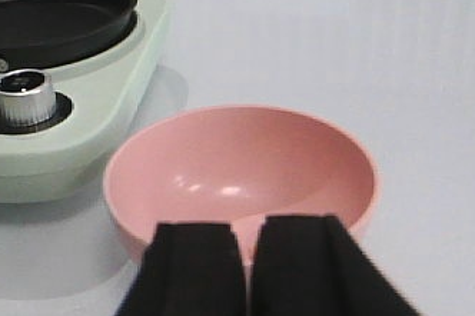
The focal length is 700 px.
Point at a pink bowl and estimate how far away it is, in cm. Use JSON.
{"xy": [216, 165], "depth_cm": 39.4}
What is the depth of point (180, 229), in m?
0.108
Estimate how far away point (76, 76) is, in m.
0.435
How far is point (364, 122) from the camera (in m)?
0.495
